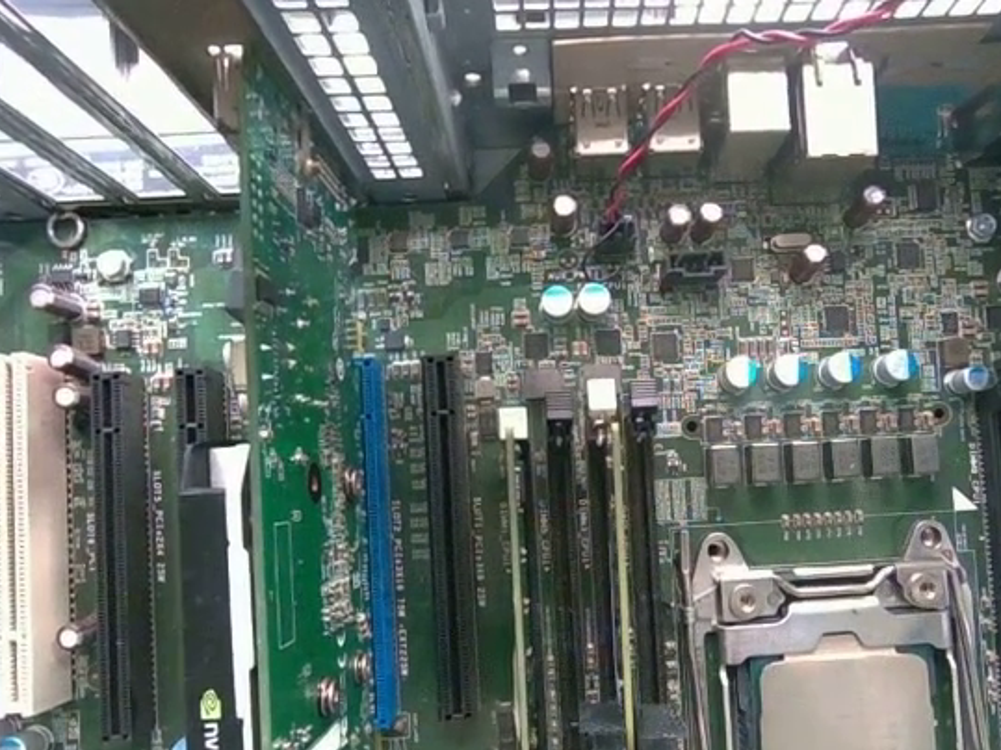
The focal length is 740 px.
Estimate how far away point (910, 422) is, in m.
0.193
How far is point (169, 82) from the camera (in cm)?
13.6
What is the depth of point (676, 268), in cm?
18.4
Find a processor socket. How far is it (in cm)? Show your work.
Location: (847, 723)
Endpoints: (760, 726), (934, 721)
Apparent size = √((934 - 760)² + (726 - 721)²) = 174 px
True size ≈ 4.4 cm
Distance from the camera = focal length · true size / apparent size = 740 · 4.4 / 174 = 18.7 cm
